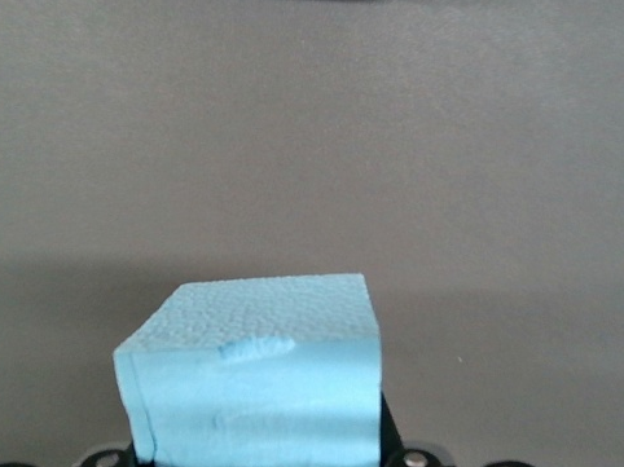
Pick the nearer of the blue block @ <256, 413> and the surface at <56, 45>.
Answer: The blue block @ <256, 413> is nearer the lens.
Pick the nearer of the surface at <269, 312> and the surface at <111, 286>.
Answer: The surface at <269, 312> is nearer the lens.
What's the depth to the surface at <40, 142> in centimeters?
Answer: Around 26.9 cm.
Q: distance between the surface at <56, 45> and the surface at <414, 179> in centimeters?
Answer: The distance is about 20.5 cm.
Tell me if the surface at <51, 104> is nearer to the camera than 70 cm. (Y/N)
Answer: Y.
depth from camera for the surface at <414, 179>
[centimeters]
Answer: About 27.7 cm from the camera.
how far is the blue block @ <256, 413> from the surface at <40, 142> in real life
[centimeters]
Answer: Approximately 23.0 cm.
